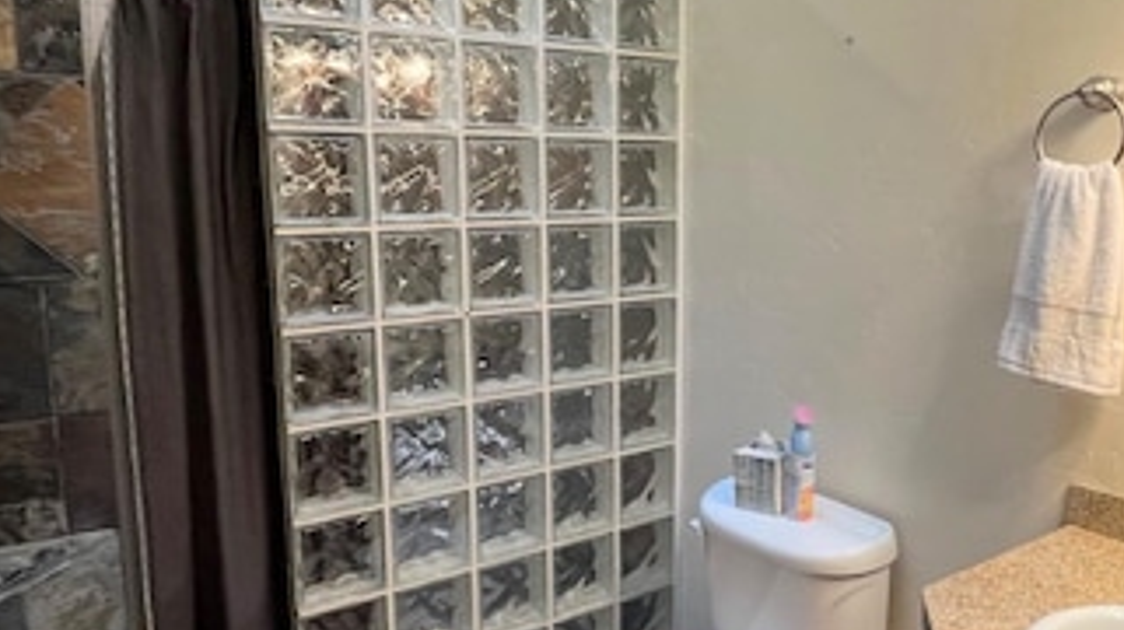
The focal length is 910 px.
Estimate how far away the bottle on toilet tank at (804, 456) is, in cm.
186.4
